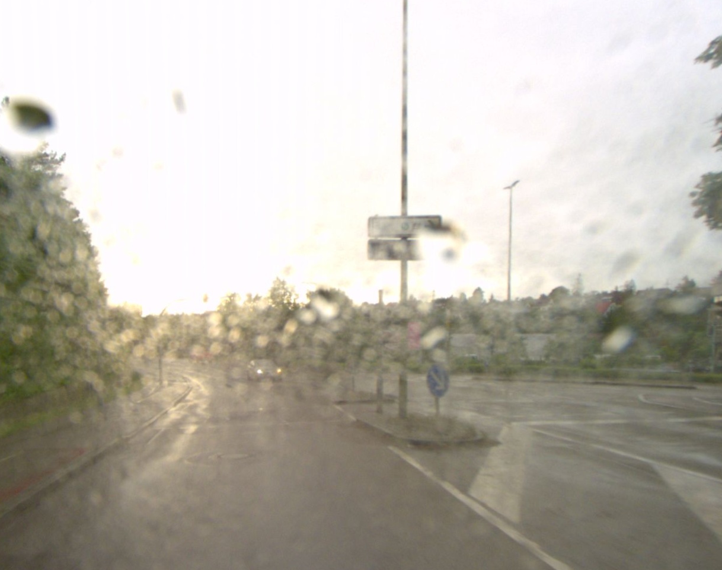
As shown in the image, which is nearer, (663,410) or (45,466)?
(45,466)

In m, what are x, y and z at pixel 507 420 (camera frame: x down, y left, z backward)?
(3.47, -3.51, -14.36)

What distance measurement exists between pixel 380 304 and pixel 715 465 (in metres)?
8.03

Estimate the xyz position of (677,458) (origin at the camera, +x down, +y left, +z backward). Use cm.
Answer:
(273, -468, -919)

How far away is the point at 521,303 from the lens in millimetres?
31414

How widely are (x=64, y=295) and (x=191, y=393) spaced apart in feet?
24.6

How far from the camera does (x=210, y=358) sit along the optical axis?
67.6 m

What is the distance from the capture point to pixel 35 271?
1731 centimetres

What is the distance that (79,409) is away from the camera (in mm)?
16024

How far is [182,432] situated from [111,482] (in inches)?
208

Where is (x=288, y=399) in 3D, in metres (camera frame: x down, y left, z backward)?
(4.67, 3.07, -21.77)

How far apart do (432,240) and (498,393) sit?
1295 cm

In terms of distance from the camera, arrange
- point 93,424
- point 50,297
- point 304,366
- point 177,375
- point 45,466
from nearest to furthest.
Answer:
1. point 45,466
2. point 93,424
3. point 50,297
4. point 177,375
5. point 304,366

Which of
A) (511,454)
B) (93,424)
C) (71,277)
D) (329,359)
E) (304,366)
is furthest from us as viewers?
(329,359)

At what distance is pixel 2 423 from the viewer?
36.7 feet

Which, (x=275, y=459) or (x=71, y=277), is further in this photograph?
(x=71, y=277)

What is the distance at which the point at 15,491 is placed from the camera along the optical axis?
5609mm

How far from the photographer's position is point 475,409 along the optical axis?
1711 centimetres

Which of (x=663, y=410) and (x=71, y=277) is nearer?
(x=663, y=410)

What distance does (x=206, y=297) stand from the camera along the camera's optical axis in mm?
37075

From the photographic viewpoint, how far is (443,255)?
1232cm

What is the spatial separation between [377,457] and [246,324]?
190ft

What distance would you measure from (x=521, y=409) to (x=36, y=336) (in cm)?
1598
